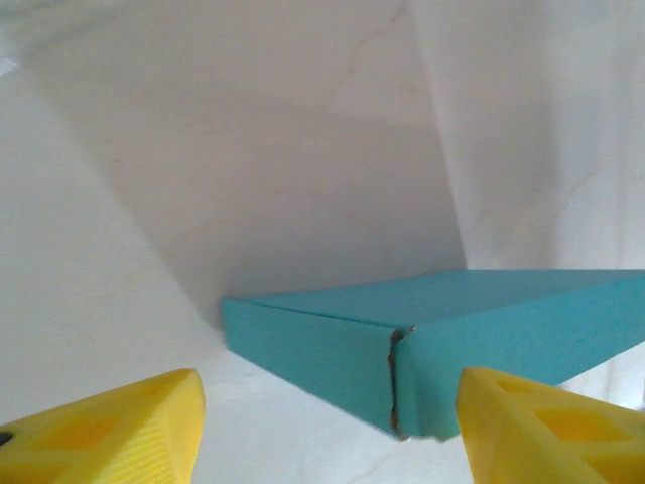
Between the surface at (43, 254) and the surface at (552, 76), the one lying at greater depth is the surface at (552, 76).
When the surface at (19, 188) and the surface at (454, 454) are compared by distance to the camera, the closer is the surface at (19, 188).
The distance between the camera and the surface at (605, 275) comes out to 8.2 in.
